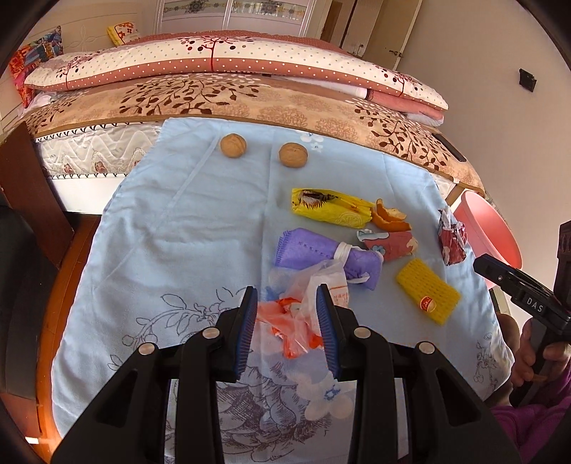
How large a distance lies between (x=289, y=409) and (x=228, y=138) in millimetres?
302

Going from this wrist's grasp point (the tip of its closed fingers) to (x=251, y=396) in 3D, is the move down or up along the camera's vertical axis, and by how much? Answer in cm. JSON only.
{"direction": "down", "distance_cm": 7.7}

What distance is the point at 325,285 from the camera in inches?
4.58

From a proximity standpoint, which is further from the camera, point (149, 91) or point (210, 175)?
point (149, 91)

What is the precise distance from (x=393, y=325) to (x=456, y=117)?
198.9 centimetres

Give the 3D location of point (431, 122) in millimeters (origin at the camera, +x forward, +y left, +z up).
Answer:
(661, -592, 457)

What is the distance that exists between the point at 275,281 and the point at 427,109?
854 millimetres

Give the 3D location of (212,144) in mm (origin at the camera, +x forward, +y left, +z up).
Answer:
(288, 107, 133)

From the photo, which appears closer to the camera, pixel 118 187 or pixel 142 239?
pixel 142 239

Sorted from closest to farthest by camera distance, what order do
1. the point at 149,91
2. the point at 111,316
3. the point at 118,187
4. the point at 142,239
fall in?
the point at 111,316
the point at 142,239
the point at 118,187
the point at 149,91

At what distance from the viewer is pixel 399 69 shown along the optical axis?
1.799 m

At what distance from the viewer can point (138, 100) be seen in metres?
0.360

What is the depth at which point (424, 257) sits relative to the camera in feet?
0.809

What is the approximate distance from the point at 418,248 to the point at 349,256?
0.148m

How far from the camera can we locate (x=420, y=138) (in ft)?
1.733

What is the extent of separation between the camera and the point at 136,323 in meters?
0.131

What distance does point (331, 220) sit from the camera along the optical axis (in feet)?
0.768

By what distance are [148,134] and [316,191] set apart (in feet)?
1.451

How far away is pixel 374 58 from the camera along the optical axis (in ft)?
7.047

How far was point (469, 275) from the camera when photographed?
244 millimetres

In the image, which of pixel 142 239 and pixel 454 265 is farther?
pixel 454 265

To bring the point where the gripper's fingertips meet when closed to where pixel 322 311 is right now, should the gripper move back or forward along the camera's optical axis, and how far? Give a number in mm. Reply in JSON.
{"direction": "back", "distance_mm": 29}

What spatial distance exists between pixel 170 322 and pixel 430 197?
43.7 cm

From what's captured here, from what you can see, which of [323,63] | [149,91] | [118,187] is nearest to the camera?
[118,187]

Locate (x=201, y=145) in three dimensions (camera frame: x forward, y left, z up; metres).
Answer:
(0.279, 0.121, 0.129)

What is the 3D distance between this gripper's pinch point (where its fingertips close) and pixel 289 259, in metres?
0.057

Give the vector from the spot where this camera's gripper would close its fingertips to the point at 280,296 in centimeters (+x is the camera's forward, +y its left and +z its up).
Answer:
(4.6, 0.4, -1.6)
